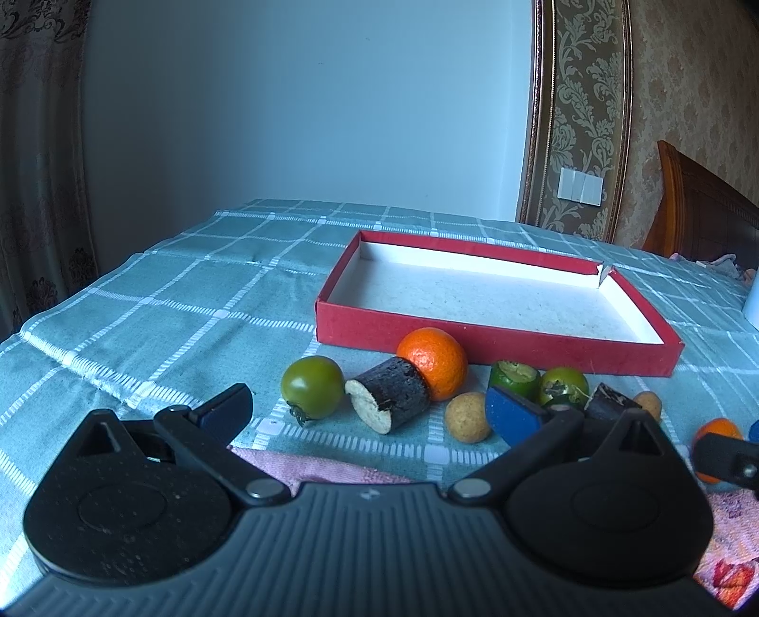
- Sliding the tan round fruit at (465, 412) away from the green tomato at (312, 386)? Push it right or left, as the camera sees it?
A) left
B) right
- B
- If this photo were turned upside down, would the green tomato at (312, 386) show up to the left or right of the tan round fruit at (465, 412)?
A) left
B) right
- B
